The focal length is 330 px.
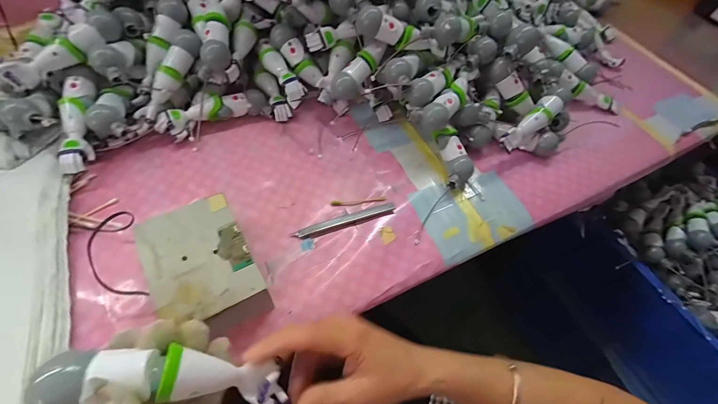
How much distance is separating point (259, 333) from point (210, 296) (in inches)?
2.68

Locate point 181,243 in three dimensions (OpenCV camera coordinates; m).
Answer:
(-0.174, 0.040, 0.323)

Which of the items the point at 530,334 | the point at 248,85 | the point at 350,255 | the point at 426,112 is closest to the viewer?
the point at 350,255

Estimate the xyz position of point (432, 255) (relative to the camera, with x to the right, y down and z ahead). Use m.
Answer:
(0.088, 0.065, 0.399)

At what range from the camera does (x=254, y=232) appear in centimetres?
39.3

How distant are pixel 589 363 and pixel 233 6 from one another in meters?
1.105

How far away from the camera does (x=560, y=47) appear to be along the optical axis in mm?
570

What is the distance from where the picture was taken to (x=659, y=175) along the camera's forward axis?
735 mm

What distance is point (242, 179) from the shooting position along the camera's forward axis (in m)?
0.436

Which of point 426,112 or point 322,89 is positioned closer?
point 426,112

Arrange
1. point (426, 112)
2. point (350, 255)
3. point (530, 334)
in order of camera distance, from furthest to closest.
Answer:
point (530, 334)
point (426, 112)
point (350, 255)

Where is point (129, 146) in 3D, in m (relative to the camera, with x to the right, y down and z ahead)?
(-0.308, -0.074, 0.443)

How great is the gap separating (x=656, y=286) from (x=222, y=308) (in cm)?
79.8

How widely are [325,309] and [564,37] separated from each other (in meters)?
0.645

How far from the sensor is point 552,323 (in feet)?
3.001

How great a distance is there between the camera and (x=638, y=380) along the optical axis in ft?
2.475

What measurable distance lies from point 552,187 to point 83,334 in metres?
0.581

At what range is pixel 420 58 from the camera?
18.24 inches

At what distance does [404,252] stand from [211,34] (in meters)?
0.375

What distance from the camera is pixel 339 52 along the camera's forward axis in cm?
48.0

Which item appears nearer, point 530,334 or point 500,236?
point 500,236

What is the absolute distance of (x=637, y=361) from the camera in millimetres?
744

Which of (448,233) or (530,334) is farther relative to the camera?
(530,334)
